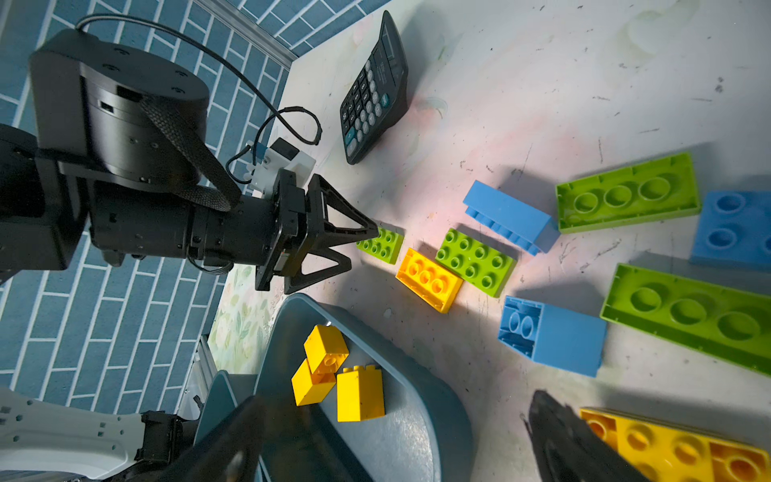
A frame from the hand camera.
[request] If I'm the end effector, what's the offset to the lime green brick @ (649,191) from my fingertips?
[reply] 0.151 metres to the right, 0.046 metres up and 0.092 metres forward.
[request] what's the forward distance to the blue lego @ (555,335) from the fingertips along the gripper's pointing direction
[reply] 0.055 metres.
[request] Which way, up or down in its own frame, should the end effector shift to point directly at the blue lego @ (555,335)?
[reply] Down.
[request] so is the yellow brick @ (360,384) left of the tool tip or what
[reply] Yep.
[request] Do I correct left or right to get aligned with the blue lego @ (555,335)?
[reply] Right.
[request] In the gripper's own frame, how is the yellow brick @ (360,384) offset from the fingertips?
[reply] 0.026 metres to the left, 0.127 metres down and 0.110 metres forward.
